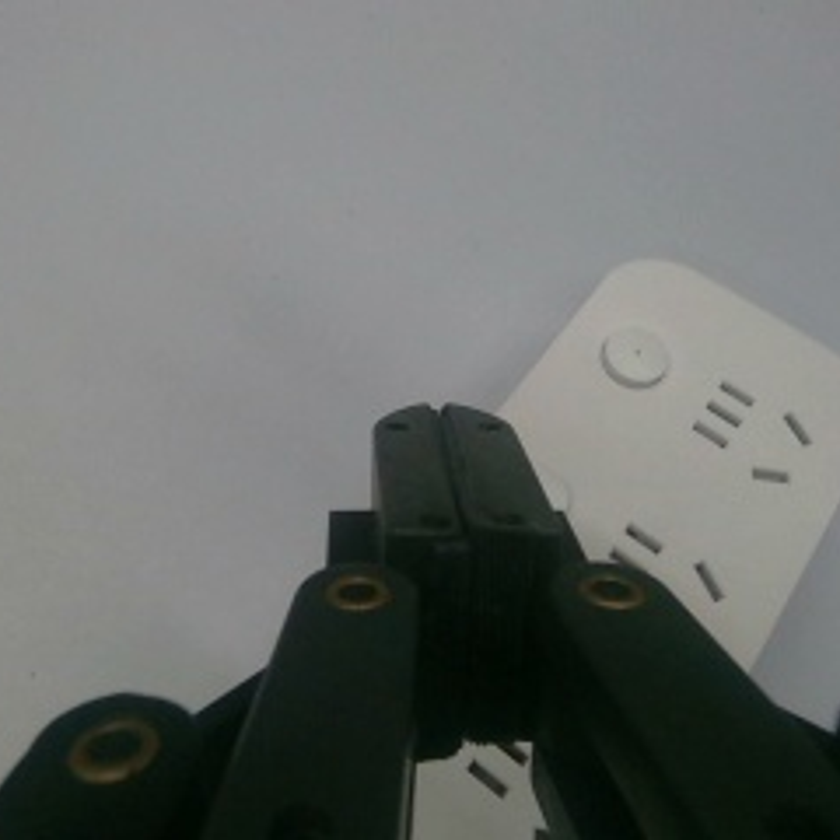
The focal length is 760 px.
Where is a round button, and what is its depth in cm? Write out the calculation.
Pixel: (635, 351)
Edges: (603, 358), (670, 358)
Span in pixels = 670 − 603 = 67 px
Real span ≈ 1.5 cm
Depth = focal length × real span / span in pixels = 760 × 1.5 / 67 = 17.0 cm
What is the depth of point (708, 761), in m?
0.051
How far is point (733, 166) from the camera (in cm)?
23.2
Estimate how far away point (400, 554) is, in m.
0.077
